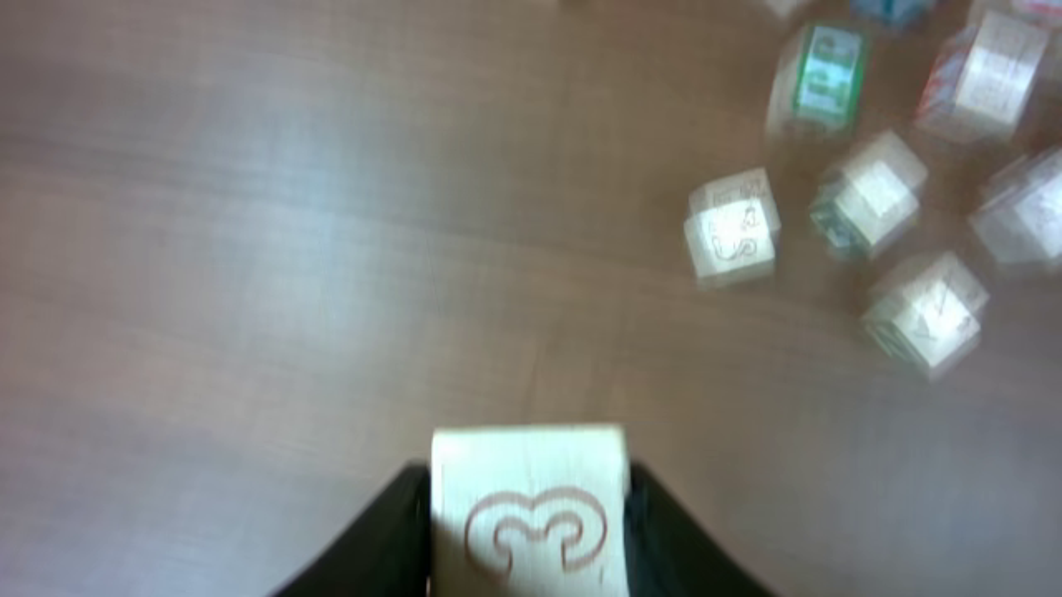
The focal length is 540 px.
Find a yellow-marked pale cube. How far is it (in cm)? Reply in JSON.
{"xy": [931, 297], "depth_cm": 24.6}
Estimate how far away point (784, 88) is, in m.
0.28
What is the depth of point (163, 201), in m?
0.29
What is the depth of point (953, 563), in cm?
27.1
